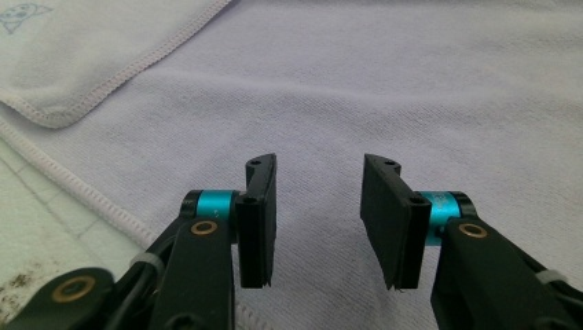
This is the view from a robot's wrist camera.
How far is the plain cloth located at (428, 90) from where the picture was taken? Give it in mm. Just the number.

158

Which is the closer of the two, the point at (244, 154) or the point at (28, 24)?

point at (244, 154)

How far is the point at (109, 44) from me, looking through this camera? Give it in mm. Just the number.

177

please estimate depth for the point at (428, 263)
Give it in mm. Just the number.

94

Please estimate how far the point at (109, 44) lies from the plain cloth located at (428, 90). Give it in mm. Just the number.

186

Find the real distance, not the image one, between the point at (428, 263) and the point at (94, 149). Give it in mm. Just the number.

147

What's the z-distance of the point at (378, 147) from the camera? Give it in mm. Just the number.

139

